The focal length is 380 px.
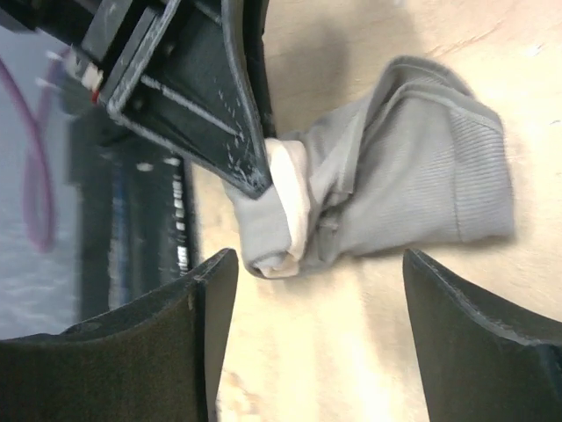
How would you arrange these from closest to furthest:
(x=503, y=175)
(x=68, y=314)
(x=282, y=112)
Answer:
(x=503, y=175), (x=282, y=112), (x=68, y=314)

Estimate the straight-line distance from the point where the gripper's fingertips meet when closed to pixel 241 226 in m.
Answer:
0.065

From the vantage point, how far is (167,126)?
0.191m

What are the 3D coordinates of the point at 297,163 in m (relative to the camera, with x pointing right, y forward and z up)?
(0.009, 0.199, 0.024)

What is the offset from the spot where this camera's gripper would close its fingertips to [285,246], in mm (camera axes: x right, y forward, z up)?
(-13, 34, 1)

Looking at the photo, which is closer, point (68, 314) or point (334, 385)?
point (334, 385)

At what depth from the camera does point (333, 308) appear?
0.209 m

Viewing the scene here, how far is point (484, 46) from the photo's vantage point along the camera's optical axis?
0.193 m

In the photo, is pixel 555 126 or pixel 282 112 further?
pixel 282 112

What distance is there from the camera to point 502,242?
0.169m

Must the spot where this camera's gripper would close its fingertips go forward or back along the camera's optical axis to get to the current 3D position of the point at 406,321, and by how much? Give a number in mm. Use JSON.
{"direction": "forward", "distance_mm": 38}

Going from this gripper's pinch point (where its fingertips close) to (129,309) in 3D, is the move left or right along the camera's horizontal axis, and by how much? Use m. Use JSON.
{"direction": "left", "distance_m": 0.050}

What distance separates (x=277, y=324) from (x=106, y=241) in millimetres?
168

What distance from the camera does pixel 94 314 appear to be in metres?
0.305

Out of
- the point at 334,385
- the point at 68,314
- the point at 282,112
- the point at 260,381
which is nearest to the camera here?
the point at 334,385

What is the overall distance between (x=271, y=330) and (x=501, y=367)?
0.579 feet

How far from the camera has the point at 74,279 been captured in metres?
0.328

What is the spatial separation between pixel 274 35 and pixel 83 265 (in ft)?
0.769

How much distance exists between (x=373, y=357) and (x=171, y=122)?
0.154 metres

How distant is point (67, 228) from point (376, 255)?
277 mm

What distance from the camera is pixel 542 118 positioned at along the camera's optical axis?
17.0 centimetres

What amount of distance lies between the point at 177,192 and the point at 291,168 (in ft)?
0.413

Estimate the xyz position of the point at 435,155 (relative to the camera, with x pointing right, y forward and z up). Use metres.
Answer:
(0.074, 0.176, 0.027)

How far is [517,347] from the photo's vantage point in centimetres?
5.7

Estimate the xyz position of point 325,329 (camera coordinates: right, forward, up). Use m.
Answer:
(0.025, 0.209, -0.066)

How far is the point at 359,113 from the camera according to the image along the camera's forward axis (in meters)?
0.195

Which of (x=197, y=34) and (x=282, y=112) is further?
(x=282, y=112)
